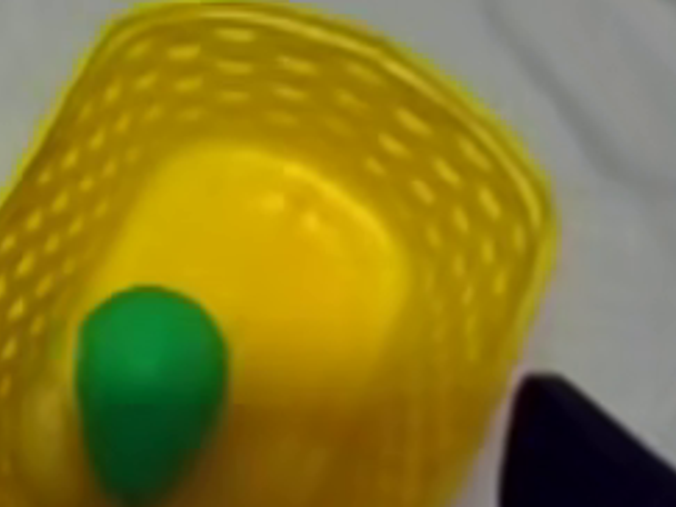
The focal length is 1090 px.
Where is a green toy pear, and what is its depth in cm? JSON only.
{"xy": [151, 346], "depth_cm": 39.1}
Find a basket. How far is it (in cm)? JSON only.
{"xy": [268, 171], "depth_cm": 46.4}
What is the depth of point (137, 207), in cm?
45.3
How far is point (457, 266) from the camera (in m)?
0.423
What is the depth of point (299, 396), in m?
0.436
